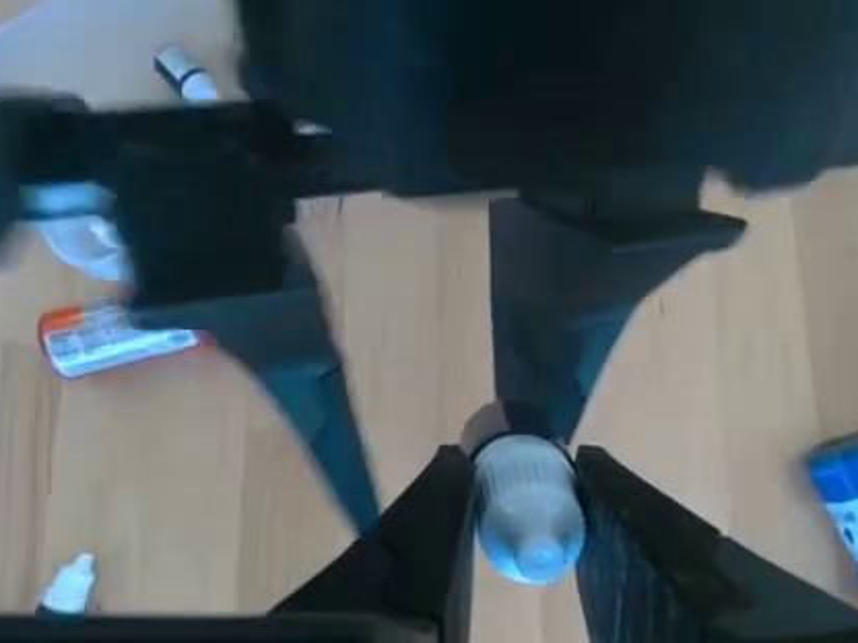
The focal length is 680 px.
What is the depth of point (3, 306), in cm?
34.1
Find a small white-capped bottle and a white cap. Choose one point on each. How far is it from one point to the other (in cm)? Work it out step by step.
Small white-capped bottle: pixel (533, 518), depth ≈ 9.6 cm
White cap: pixel (64, 598), depth ≈ 29.8 cm
Gap across the image ≈ 19.9 cm
Depth gap = 29.8 - 9.6 = 20.2 cm
Distance = √(gap across the image² + depth gap²) = √(19.9² + 20.2²) = 28.4 cm
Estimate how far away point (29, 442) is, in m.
0.327
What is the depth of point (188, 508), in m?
0.320
